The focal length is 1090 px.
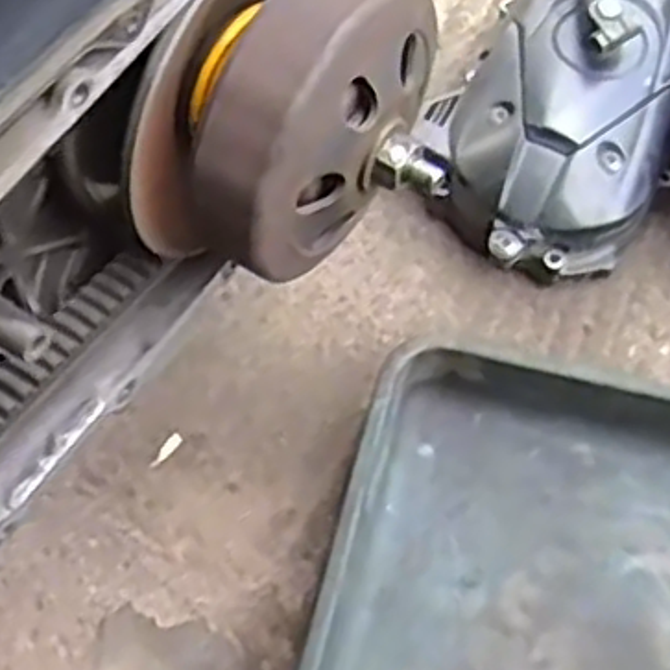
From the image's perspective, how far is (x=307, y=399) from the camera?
2.095ft

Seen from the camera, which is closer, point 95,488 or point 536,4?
point 95,488

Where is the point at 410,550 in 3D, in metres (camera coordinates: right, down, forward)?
(0.041, 0.114, 0.593)

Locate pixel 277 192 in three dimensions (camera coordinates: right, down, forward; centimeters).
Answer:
(-1.8, -4.6, 35.2)

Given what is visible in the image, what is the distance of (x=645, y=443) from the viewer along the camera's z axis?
60.5 cm

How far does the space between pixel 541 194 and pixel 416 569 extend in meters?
0.223

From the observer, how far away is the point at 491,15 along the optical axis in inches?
29.52

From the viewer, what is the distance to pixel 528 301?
2.164ft

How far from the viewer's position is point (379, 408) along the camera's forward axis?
0.588m

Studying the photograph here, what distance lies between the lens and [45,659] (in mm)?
586

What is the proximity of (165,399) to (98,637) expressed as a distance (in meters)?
0.133

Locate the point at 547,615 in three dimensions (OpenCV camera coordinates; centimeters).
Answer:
(11.0, 14.3, 57.0)

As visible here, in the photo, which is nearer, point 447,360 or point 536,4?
point 447,360

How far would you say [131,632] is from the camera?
0.587 meters

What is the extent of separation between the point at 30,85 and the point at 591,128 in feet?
1.484

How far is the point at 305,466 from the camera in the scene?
0.617m

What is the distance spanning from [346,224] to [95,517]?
28.3 centimetres

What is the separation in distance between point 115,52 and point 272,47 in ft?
0.169

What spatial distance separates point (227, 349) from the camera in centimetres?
65.6

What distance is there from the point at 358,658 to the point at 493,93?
0.338 meters
